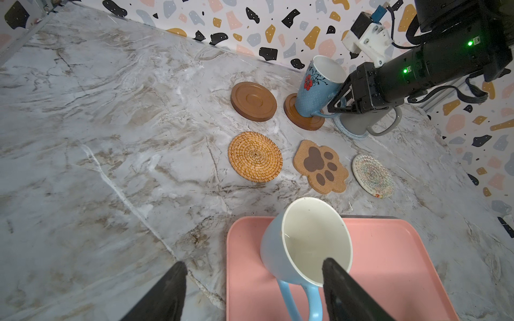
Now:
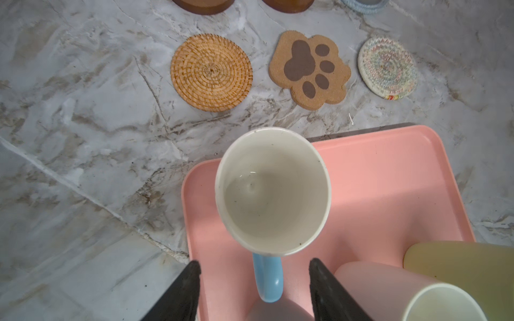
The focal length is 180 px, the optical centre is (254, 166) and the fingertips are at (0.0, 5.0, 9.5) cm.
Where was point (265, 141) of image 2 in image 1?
[306, 207]
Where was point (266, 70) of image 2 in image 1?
[291, 161]
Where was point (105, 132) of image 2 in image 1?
[175, 181]
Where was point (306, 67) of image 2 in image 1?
[318, 164]
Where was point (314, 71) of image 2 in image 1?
[324, 167]
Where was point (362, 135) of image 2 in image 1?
[360, 219]
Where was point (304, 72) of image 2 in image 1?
[317, 167]
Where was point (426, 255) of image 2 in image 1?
out of view
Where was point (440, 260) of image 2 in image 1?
out of view
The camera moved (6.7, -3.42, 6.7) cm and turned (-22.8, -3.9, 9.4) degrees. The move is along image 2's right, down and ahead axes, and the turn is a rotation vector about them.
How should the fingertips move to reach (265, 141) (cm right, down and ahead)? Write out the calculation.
Match in image 1: (306, 207)
Lens distortion: small
With the camera's turn undone = (306, 207) rotated by (22.8, 3.9, -9.4) degrees = (320, 124)
Parallax in x = 320 - 265 = 55 px
Pixels from centre = 320 - 254 = 66 px
Depth = (focal length * move right - pixels from centre * move ahead) / parallax = (180 * 6.7 - 66 * 6.7) / 55 = (1206 - 442.2) / 55 = 763.8 / 55 = 13.9 cm
Right of the camera: about 0.9 cm
Down from the camera: about -1.8 cm
From the fingertips = (right, down, depth) - fingertips = (0.9, -1.8, 13.9) - (0.0, 5.0, 9.5) = (0.9, -6.8, 4.4) cm
Between the fingers? no
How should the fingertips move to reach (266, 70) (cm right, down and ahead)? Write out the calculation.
Match in image 1: (291, 161)
Lens distortion: small
With the camera's turn undone = (291, 161) rotated by (22.8, 3.9, -9.4) degrees = (301, 76)
Parallax in x = 301 - 266 = 35 px
Pixels from centre = 301 - 254 = 47 px
Depth = (focal length * move right - pixels from centre * move ahead) / parallax = (180 * 6.7 - 47 * 6.7) / 35 = (1206 - 314.9) / 35 = 891.1 / 35 = 25.5 cm
Right of the camera: about 1.7 cm
Down from the camera: about -12.8 cm
From the fingertips = (right, down, depth) - fingertips = (1.7, -12.8, 25.5) - (0.0, 5.0, 9.5) = (1.7, -17.8, 16.0) cm
Between the fingers? no
